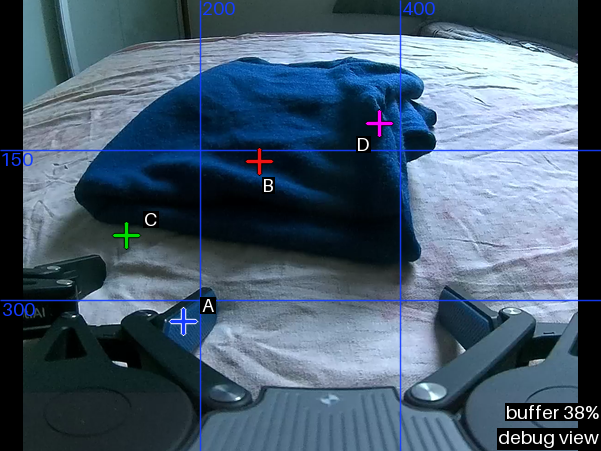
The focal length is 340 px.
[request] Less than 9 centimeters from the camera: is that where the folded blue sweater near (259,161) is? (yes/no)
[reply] no
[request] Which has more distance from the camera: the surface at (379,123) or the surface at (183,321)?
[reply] the surface at (379,123)
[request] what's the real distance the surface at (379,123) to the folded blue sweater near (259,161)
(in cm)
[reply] roughly 7.3 centimeters
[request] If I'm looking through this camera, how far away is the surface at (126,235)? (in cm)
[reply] roughly 18.6 centimeters
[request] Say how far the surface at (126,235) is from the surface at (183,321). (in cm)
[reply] roughly 10.7 centimeters
